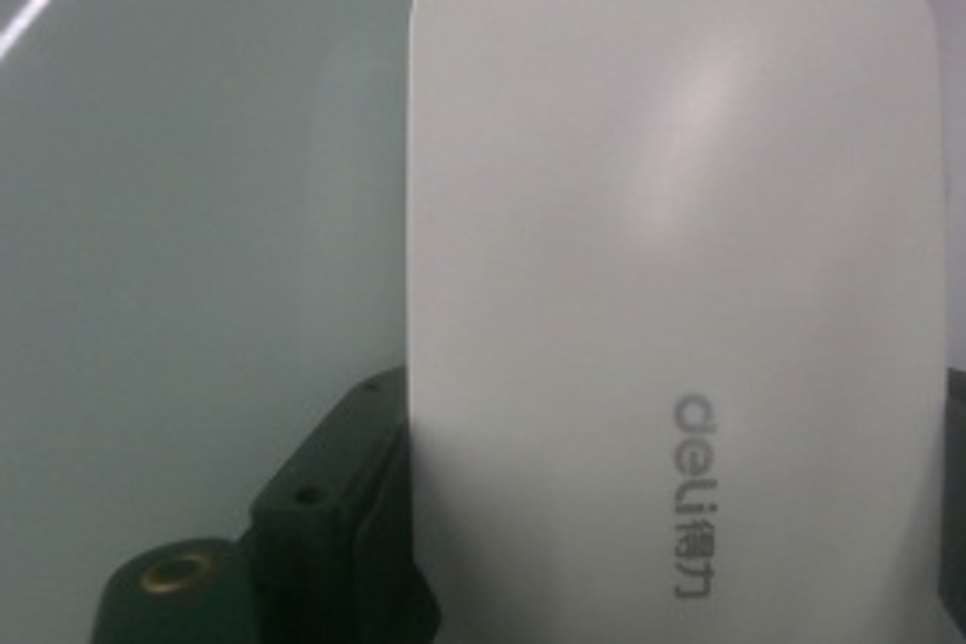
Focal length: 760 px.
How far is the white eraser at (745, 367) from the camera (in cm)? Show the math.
True span ~ 6.0 cm
Opposite edges: (411, 367), (943, 367)
Span in the image = 943 - 411 = 532 px
Distance from the camera = focal length * true span / span in the image = 760 * 6.0 / 532 = 8.6 cm
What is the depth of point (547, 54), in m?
0.084
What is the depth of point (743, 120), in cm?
8.4
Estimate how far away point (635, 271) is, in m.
0.084
